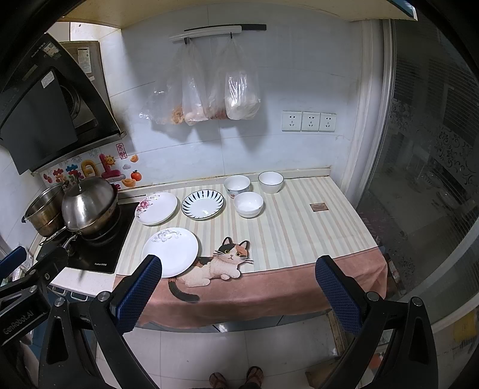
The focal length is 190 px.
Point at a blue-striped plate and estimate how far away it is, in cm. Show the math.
Location: (203, 205)
Endpoints: (181, 210), (224, 199)
Size in pixels = √((224 - 181)² + (210 - 199)²) = 44 px
Real size ≈ 18.4 cm
Distance from the camera = focal length × real size / size in pixels = 190 × 18.4 / 44 = 79.5 cm
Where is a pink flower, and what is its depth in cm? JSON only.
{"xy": [145, 203], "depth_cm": 78.7}
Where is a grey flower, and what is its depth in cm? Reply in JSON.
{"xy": [170, 252], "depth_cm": 59.3}
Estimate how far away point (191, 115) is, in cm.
55.6
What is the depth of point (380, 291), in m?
0.487
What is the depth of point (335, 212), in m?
0.684
